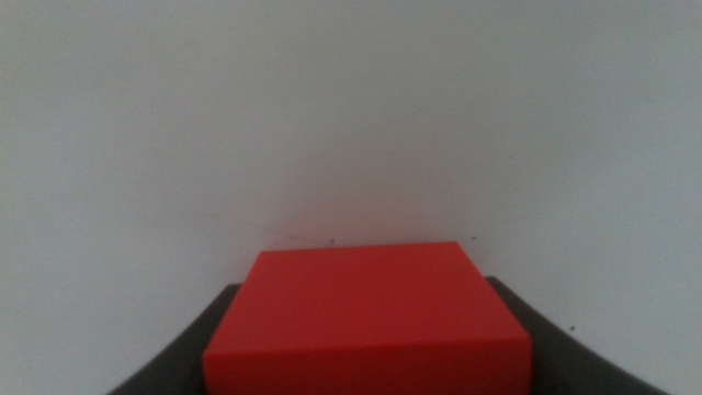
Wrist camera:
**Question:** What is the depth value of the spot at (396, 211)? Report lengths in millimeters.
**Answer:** 122 millimeters

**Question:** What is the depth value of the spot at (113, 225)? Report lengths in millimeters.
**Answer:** 113 millimeters

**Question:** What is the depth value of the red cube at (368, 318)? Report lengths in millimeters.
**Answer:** 86 millimeters

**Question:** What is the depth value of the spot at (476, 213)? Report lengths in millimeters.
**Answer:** 126 millimeters

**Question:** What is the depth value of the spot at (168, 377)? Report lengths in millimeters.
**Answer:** 80 millimeters

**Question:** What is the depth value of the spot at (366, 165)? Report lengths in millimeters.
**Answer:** 119 millimeters

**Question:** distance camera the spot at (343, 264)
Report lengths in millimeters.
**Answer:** 110 millimeters

